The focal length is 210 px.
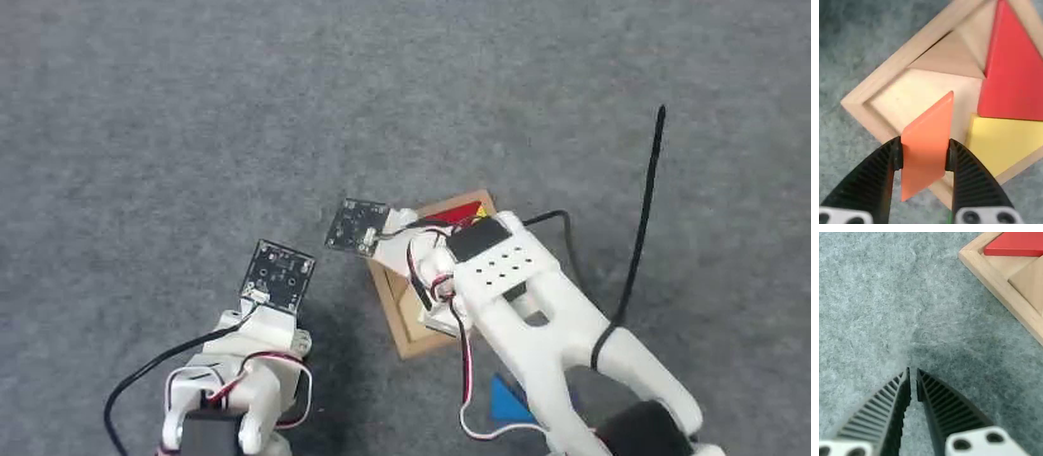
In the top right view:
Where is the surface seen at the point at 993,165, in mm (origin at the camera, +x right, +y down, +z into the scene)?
(44, 37, 153)

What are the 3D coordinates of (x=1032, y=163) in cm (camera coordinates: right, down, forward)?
(7.2, 3.6, 15.5)

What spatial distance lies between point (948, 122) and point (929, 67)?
0.122 ft

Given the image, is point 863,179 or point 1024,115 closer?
point 863,179

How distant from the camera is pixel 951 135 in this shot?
145 millimetres

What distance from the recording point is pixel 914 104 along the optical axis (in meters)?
0.136

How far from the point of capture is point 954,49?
0.127m

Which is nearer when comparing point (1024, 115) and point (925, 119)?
point (925, 119)

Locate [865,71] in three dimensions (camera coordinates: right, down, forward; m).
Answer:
(-0.039, -0.025, 0.127)

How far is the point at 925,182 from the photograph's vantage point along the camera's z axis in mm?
131

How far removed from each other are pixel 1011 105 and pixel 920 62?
0.209ft

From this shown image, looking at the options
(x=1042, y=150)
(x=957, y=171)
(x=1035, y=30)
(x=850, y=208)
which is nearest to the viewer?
(x=850, y=208)

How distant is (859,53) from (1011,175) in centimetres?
13.3

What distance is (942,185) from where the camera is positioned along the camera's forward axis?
0.156 meters

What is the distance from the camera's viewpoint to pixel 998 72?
0.130 m

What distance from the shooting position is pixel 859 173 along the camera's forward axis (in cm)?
9.0

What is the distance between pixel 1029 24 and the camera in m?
0.122

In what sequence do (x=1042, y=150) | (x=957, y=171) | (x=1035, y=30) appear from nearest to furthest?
(x=957, y=171) < (x=1035, y=30) < (x=1042, y=150)

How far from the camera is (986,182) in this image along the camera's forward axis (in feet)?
0.300

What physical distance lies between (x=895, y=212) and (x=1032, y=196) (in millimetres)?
109

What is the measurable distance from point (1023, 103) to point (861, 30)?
108 mm

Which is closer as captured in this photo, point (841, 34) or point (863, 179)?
point (863, 179)

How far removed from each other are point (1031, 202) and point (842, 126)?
0.159m
